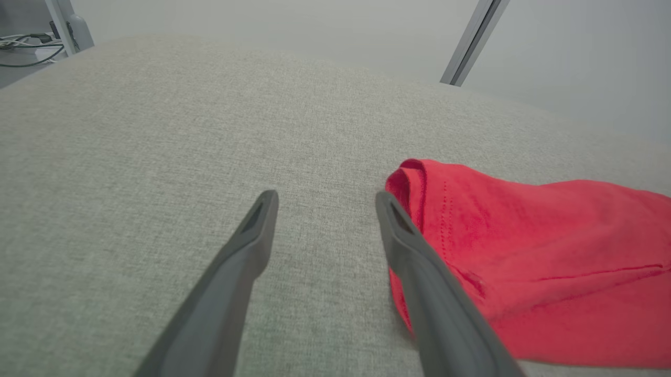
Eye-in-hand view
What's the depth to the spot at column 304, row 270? 13.4 cm
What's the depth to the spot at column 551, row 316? 13.5 cm
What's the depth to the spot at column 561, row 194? 19.2 cm
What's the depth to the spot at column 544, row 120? 33.4 cm
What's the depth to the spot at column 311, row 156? 19.4 cm
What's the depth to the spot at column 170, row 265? 12.5 cm
